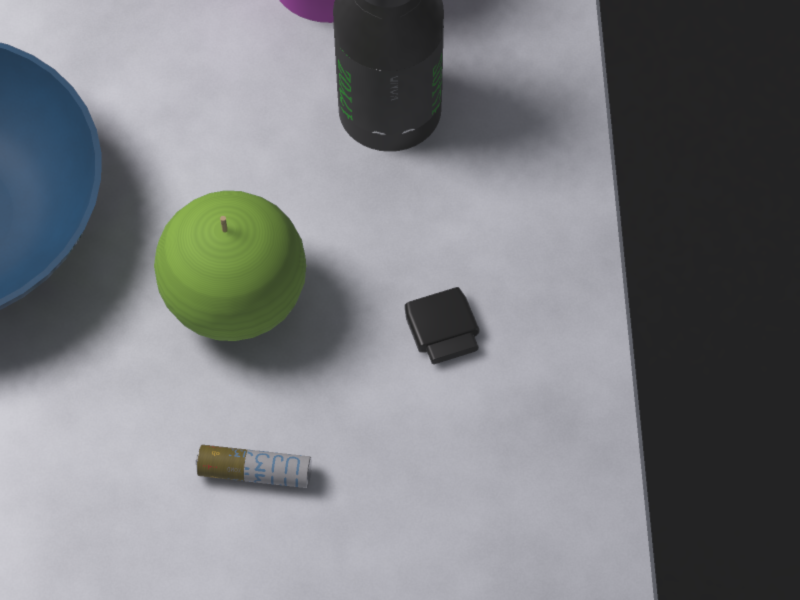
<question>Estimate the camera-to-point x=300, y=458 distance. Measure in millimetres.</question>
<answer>900</answer>
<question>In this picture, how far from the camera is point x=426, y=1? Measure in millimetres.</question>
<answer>922</answer>
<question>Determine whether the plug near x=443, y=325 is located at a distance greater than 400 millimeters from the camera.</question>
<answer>Yes</answer>
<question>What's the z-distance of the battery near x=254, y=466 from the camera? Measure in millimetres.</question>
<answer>898</answer>
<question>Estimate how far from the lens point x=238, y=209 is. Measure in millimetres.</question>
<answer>905</answer>
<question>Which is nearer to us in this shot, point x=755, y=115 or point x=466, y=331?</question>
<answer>point x=466, y=331</answer>
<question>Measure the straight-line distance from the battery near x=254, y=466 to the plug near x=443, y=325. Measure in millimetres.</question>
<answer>113</answer>
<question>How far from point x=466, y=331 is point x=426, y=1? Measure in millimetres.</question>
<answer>153</answer>
